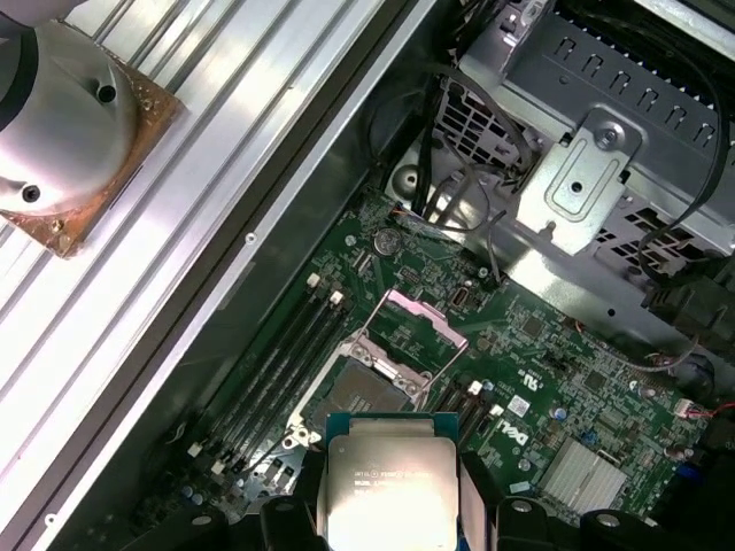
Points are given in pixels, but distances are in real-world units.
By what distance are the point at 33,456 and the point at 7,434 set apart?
1.05 inches

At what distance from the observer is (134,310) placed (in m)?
0.350

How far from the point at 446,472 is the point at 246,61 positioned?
1.172 ft

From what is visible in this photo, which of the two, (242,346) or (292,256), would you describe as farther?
(242,346)

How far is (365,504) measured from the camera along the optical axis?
0.143 metres

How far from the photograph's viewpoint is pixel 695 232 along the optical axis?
0.849ft

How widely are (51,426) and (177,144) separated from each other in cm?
23.9

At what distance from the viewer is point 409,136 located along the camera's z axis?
359 millimetres

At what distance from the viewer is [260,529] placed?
100 millimetres

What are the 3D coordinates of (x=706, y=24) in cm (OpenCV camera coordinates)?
(15.5, -11.7, 20.5)

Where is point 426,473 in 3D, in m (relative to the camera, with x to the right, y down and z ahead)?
(0.019, 0.062, 0.145)

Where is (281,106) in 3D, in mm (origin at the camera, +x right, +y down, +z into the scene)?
(-70, -142, 366)

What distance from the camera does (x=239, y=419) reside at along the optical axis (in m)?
0.327

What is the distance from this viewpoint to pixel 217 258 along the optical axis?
188mm

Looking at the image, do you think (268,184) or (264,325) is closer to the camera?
(268,184)

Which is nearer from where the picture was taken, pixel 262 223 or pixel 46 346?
pixel 262 223

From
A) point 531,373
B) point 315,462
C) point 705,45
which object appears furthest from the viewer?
point 531,373

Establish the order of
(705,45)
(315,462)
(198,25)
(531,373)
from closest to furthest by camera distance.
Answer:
(315,462)
(705,45)
(531,373)
(198,25)

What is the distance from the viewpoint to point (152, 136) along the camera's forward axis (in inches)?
14.08

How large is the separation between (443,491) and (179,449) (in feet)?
0.816

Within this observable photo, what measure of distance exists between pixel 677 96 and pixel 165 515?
16.96 inches

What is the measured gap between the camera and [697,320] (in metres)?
0.256

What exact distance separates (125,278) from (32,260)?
77 millimetres
